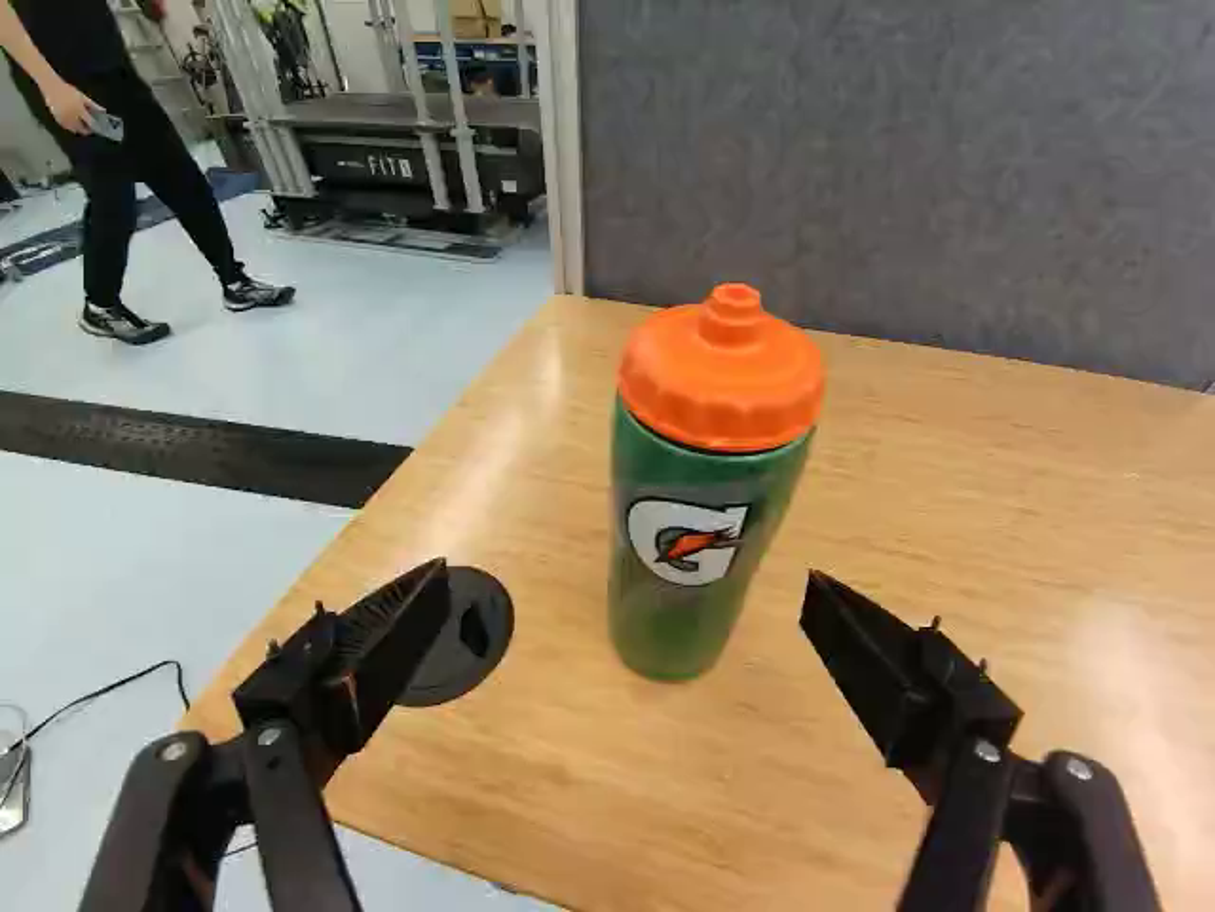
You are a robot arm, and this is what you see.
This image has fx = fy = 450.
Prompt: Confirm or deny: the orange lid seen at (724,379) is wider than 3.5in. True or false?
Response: false

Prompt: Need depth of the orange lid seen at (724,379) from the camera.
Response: 5.3in

